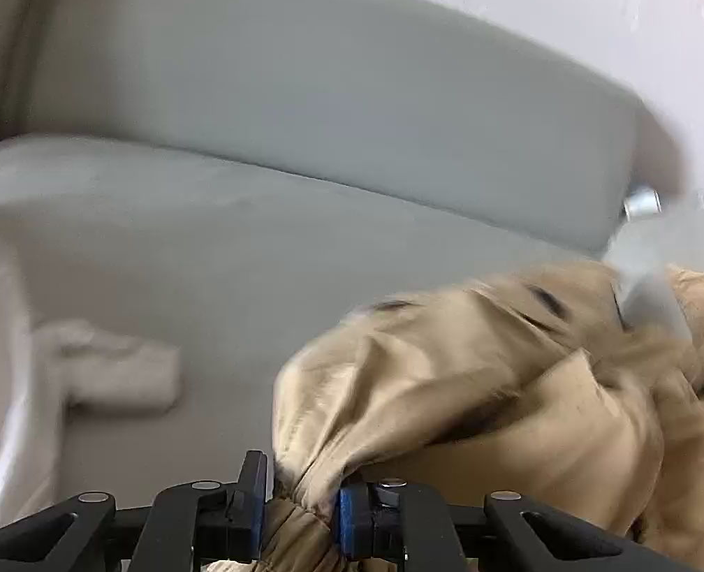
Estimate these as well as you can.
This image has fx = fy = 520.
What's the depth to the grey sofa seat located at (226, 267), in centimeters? 43.5 centimeters.
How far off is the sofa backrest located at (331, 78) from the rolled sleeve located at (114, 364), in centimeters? 46.5 centimeters.
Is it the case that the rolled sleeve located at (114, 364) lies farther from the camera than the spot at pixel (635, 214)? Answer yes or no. No.
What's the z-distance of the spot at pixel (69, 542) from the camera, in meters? 0.066 meters.
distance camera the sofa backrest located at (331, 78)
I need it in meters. 0.618 meters.
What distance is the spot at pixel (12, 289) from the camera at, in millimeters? 295 millimeters.
